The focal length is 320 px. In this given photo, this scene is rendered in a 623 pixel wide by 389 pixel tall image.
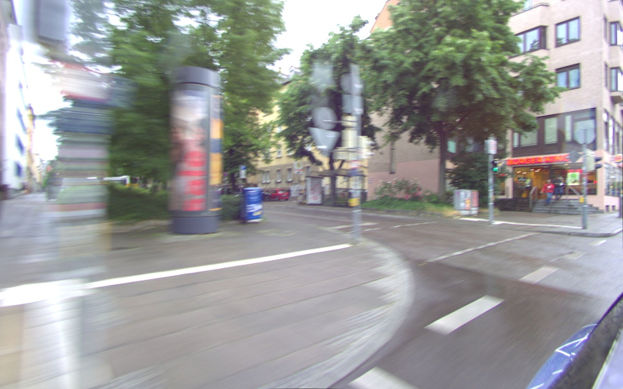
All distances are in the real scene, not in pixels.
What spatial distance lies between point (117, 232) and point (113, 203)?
1.15 metres

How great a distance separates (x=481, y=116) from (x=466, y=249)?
1607cm

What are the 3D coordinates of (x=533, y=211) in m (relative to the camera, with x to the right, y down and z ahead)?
(14.89, 1.28, 21.18)

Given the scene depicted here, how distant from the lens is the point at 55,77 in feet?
6.45

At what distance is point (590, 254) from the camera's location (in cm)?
768

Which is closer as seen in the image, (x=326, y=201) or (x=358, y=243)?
(x=358, y=243)

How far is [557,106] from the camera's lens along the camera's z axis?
2328cm

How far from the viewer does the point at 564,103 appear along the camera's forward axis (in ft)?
75.5

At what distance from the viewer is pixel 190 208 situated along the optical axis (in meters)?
9.42

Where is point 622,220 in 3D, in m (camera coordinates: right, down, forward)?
(14.84, 1.35, 15.15)

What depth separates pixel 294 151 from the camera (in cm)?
2983

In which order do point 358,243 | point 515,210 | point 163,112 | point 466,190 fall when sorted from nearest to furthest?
point 358,243, point 163,112, point 466,190, point 515,210

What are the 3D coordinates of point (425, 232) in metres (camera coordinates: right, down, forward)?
(4.02, 1.38, 10.93)

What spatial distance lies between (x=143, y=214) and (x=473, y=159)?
18.1 metres

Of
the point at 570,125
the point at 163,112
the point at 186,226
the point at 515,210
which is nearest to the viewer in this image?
the point at 186,226

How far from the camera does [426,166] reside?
92.5ft

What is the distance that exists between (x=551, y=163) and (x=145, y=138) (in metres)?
27.7

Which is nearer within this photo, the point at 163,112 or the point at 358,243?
the point at 358,243

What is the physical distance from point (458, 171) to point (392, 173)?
12061mm

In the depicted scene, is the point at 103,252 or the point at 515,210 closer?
the point at 103,252

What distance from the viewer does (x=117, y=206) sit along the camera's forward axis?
35.4ft

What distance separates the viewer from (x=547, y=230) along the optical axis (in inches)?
472

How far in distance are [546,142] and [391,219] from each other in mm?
16552
